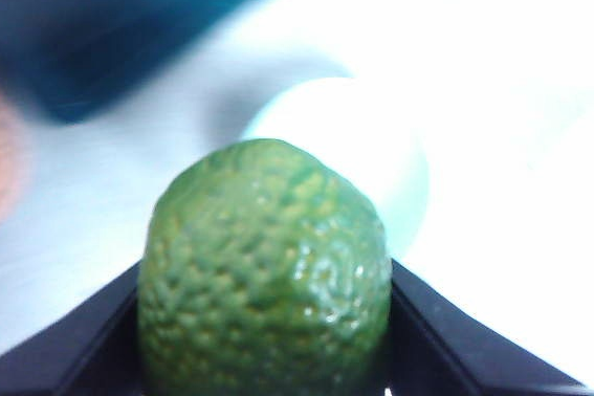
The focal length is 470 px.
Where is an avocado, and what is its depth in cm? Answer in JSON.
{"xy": [264, 273], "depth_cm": 7.4}
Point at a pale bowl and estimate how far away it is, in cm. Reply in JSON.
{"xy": [364, 146], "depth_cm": 32.7}
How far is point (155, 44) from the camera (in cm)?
29.4
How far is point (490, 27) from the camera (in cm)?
36.0
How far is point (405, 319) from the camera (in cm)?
9.1
